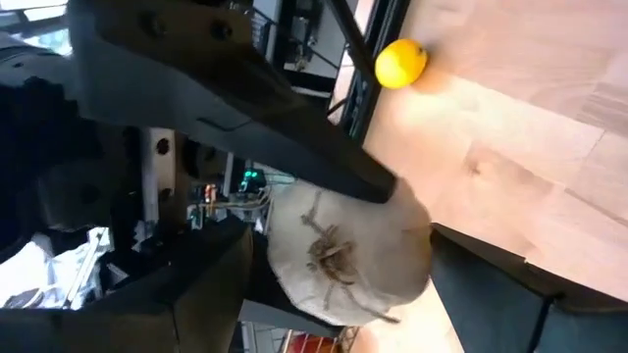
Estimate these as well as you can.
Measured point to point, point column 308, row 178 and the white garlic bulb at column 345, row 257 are 0.023 m apart.
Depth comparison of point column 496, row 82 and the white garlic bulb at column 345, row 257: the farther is point column 496, row 82.
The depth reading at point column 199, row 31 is 0.093 m.
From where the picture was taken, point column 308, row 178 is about 0.079 m away.
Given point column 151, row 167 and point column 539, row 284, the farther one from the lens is point column 151, row 167.
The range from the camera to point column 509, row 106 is 0.275 m.
